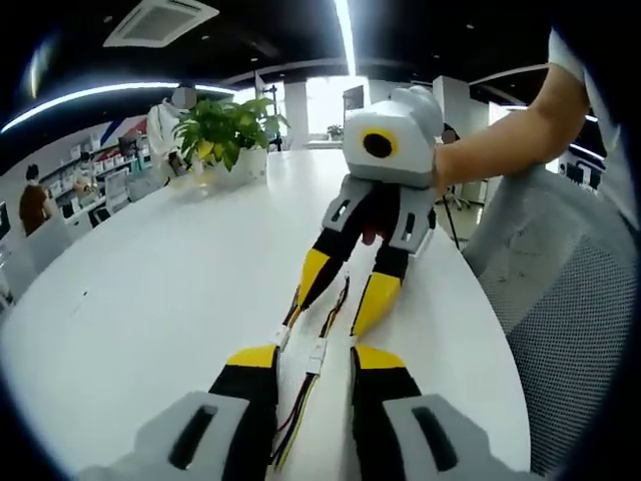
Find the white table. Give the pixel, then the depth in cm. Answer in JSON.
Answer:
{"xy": [149, 300], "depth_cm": 20.0}

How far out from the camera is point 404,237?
15.5cm

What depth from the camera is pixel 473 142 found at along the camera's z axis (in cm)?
19.5

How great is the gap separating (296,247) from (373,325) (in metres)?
0.161

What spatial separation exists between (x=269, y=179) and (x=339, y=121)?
4874 mm

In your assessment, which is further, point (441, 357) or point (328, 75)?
point (328, 75)

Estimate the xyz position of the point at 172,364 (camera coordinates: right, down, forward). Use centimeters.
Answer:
(-12.8, 10.1, 13.3)

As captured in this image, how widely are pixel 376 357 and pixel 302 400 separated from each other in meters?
0.072

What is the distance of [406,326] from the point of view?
0.170m

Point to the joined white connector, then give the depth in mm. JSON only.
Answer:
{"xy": [316, 352], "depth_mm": 155}

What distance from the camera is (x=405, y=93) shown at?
0.129 meters

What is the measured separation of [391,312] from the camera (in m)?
0.187

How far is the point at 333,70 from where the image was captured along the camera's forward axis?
12.362 ft

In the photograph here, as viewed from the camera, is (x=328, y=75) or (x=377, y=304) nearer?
(x=377, y=304)

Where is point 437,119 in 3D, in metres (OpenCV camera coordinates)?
(0.096, -0.104, 0.127)

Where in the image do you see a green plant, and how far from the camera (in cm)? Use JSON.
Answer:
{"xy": [226, 130], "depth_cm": 51.3}

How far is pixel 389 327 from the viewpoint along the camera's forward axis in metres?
0.171

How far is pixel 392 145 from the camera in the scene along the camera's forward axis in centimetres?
13.5

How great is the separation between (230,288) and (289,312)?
0.272 ft

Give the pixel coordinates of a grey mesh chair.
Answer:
(571,331)

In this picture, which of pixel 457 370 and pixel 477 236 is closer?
pixel 457 370
